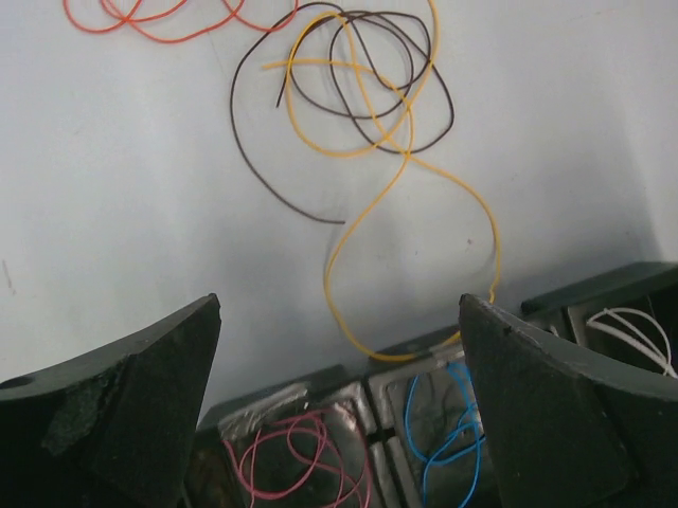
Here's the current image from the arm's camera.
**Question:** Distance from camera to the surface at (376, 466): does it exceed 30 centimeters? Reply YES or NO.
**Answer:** NO

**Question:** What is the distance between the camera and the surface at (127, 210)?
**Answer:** 29.8 centimeters

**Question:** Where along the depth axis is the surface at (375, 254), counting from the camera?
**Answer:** 30.8 centimeters

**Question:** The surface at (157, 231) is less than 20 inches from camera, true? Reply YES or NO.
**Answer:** YES

